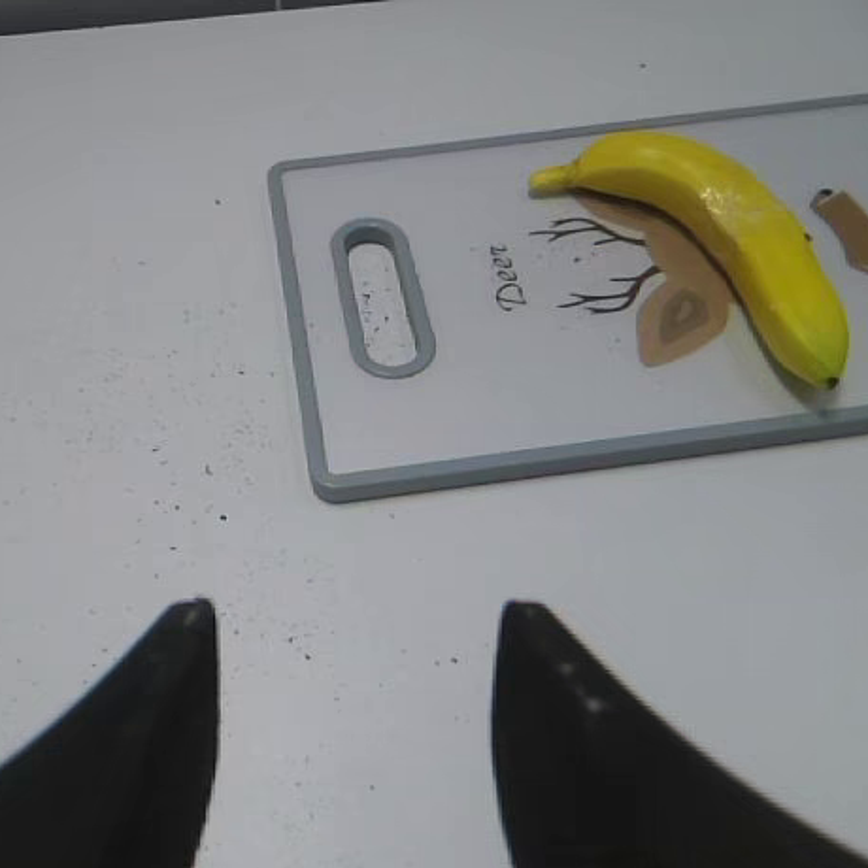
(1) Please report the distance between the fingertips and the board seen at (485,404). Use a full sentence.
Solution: The distance separating the board seen at (485,404) from the fingertips is 0.306 metres.
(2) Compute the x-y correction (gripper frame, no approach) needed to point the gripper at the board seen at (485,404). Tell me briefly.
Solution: It's 0.062 metres to the right and 0.064 metres down.
